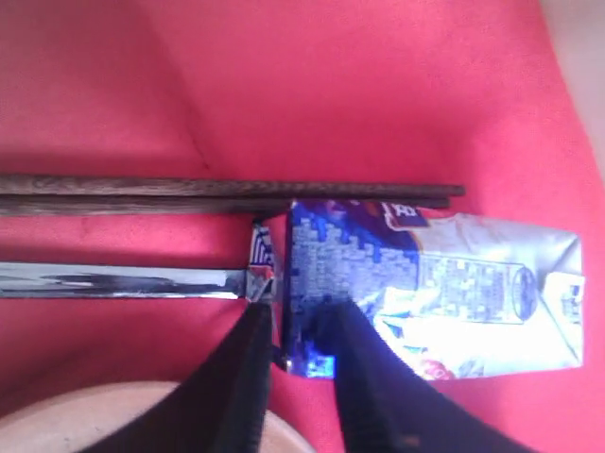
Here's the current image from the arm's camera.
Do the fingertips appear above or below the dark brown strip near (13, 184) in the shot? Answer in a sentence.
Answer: In the shot, the fingertips are below the dark brown strip near (13, 184).
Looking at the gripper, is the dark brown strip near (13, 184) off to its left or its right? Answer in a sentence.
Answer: To center on the dark brown strip near (13, 184), the arm must translate left.
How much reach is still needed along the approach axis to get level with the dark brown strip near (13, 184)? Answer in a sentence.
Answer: Along where the gripper points, the separation between its tips and the dark brown strip near (13, 184) is 31 mm.
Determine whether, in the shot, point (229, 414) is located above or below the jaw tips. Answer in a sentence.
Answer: Point (229, 414) appears below the jaw tips in the shot.
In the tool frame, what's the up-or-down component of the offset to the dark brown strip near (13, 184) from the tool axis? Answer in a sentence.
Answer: Viewed through the wrist-mounted camera, the dark brown strip near (13, 184) is displaced vertically from the gripper's boresight by 32 mm up.
